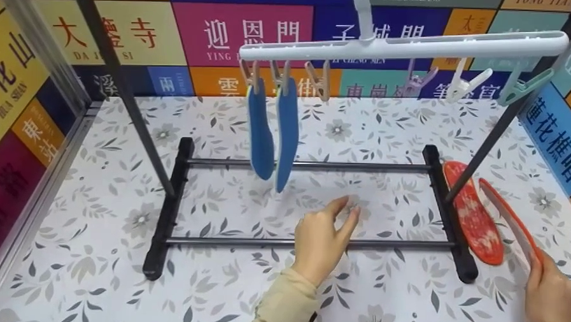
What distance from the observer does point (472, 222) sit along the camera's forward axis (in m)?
0.677

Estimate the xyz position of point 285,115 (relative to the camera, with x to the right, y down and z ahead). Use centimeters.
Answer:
(0.0, -7.2, 52.5)

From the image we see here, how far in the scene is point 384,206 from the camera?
712 millimetres

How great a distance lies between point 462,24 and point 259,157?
0.577 m

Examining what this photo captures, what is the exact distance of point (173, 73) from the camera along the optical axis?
0.888 m

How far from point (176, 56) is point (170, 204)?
38.0 cm

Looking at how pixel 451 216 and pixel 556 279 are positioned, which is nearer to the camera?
pixel 556 279

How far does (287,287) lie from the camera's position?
0.444m

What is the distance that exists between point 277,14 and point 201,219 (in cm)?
47.7

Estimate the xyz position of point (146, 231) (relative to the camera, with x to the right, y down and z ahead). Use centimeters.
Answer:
(-27.2, 13.8, 68.3)

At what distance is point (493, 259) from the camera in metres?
0.634

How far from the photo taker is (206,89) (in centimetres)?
92.4

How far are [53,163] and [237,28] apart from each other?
0.545m

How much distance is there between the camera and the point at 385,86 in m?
0.912

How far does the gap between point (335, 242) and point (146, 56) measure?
0.673m

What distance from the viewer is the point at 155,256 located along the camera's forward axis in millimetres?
625

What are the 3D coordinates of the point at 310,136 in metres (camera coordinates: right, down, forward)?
(0.064, -0.062, 0.834)

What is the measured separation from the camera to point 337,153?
31.61 inches

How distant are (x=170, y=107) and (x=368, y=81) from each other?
21.20 inches
